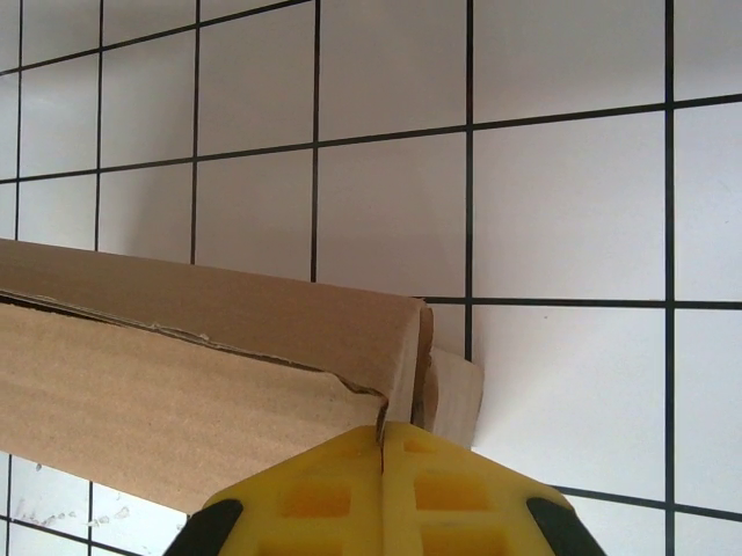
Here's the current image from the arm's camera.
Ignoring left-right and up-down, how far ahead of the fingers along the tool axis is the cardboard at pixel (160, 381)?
About 2.8 centimetres.
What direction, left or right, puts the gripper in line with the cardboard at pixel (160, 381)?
Left.
